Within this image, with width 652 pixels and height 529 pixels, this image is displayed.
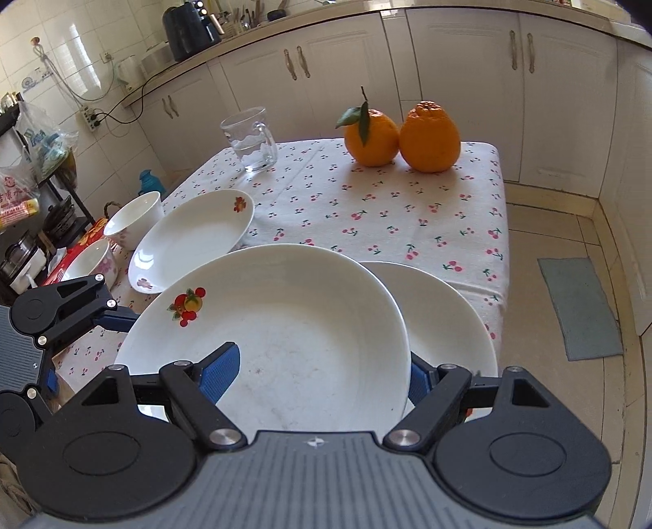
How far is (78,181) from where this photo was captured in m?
1.28

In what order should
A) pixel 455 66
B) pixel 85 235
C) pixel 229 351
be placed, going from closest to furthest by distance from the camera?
pixel 229 351
pixel 85 235
pixel 455 66

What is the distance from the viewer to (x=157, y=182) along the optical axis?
1553mm

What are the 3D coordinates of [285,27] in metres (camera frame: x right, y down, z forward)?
(-0.111, -0.923, 0.819)

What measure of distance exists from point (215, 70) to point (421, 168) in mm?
1253

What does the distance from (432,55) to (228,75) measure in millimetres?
871

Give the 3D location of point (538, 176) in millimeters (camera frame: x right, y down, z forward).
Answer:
(845, -393, 878)

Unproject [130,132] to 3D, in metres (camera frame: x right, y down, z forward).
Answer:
(-1.173, -0.928, 1.484)

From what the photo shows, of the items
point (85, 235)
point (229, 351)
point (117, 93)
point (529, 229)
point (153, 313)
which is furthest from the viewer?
point (117, 93)

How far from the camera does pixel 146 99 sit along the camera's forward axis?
4.402 feet

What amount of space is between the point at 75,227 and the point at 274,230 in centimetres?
141.3

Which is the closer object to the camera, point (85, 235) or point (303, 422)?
point (303, 422)

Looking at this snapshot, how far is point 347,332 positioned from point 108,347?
0.996ft

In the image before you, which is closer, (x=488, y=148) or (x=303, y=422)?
(x=303, y=422)

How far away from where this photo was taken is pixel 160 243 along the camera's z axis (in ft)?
1.25

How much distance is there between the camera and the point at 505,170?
94.0cm

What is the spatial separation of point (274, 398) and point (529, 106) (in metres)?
1.13

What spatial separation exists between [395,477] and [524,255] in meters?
1.07

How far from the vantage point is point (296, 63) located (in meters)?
0.96

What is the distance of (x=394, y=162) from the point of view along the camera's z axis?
0.39 m

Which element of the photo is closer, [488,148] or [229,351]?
[229,351]

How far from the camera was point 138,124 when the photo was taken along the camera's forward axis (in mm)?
1516

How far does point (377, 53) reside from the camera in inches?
32.39
